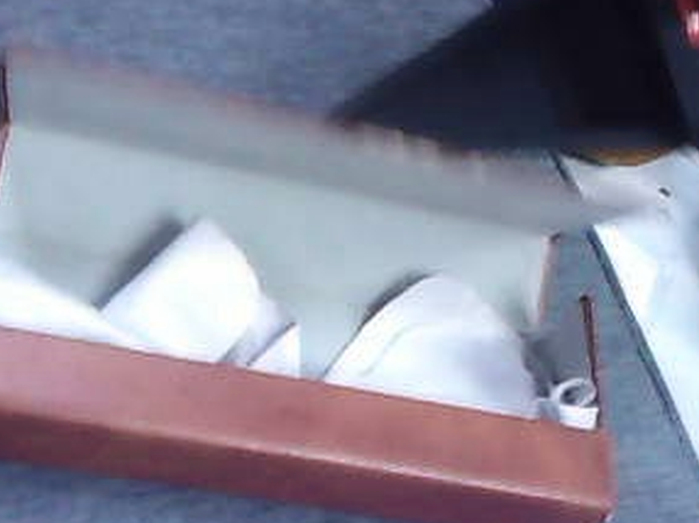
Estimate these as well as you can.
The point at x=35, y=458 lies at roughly 24.9 centimeters from the camera.
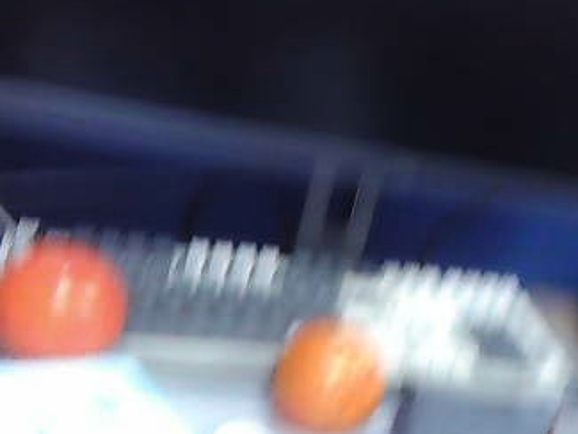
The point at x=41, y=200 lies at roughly 69.4 centimeters from the camera.
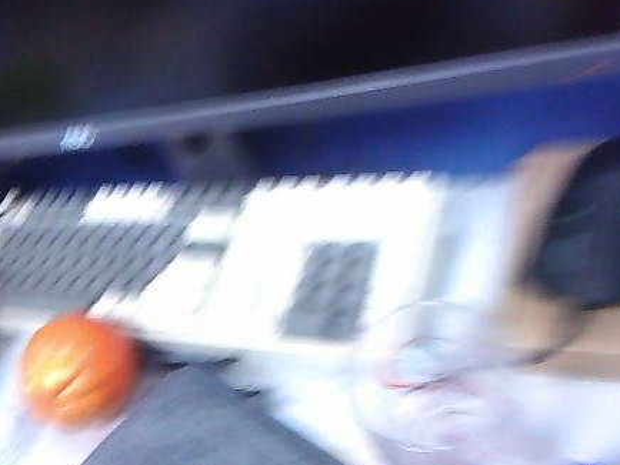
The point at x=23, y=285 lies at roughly 53.6 centimeters from the camera.
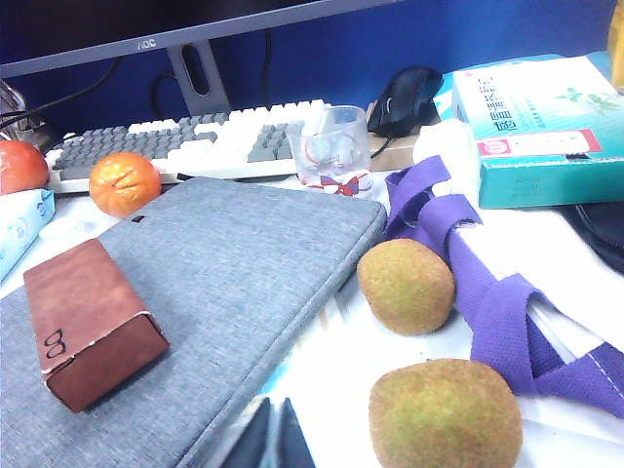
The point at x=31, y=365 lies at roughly 30.8 centimeters from the camera.
